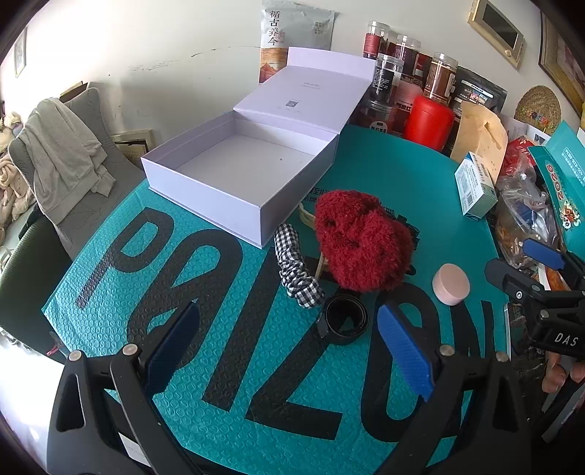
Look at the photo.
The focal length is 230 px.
### Is the spot at (347, 133) set back farther from the camera than the spot at (184, 361)?
[A] No
[B] Yes
[B] Yes

### The spot at (358, 125) — depth?
[A] 0.27 metres
[B] 0.78 metres
[C] 1.34 metres
[D] 0.46 metres
[D] 0.46 metres

### From where the camera is, is the spot at (264, 370) the more distant one compared to the spot at (236, 109)?
[A] Yes
[B] No
[B] No

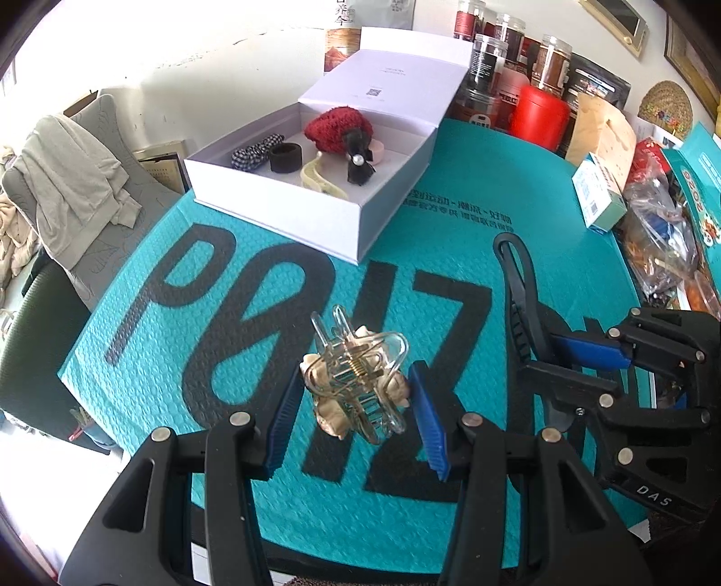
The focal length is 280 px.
### Is the spot at (467, 243) set back farther from the camera than the spot at (190, 290)?
[A] Yes
[B] No
[A] Yes

### The spot at (208, 264) — depth?
[A] 0.51 metres
[B] 0.25 metres
[B] 0.25 metres

### From where the camera is, is the spot at (369, 61) the more distant one compared to the spot at (222, 356)?
[A] Yes
[B] No
[A] Yes

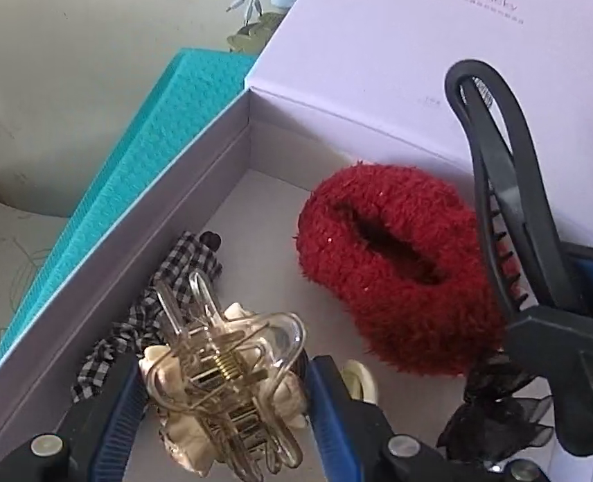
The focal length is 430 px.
### Is the spot at (440, 106) set back farther from the camera than the spot at (407, 345)?
[A] No
[B] Yes
[B] Yes

### The spot at (424, 141) — depth?
[A] 0.34 metres
[B] 0.19 metres
[B] 0.19 metres

### From where the camera is, is the spot at (468, 236) the more distant one compared to the spot at (166, 276)?
[A] No
[B] Yes
[A] No

